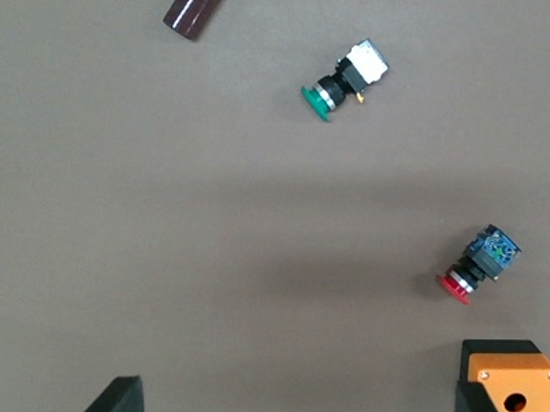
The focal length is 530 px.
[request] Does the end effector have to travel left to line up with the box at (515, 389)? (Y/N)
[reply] N
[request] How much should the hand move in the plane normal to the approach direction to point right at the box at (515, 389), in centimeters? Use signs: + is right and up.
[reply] 18.2, -16.0
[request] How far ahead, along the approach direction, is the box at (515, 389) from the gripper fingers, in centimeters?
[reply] 32.0
